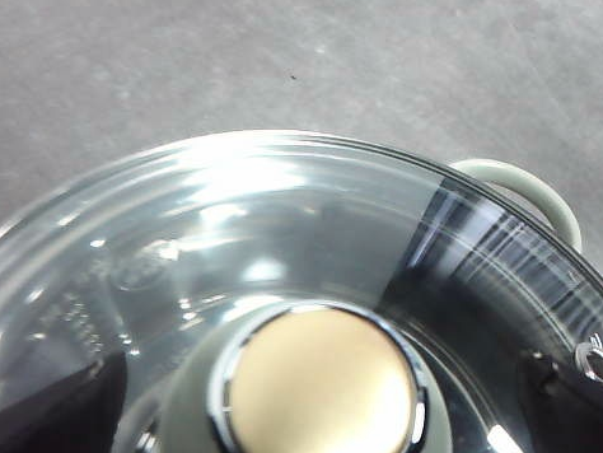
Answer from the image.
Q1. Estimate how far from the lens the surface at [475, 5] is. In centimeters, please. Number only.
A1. 53.5

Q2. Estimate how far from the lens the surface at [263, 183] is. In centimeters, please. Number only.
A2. 23.2

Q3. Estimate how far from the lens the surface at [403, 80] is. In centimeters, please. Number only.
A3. 46.8

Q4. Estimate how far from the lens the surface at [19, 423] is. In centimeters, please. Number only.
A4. 9.6

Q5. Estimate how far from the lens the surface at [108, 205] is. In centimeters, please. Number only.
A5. 21.7

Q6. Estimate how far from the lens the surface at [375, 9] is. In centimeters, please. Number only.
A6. 52.1

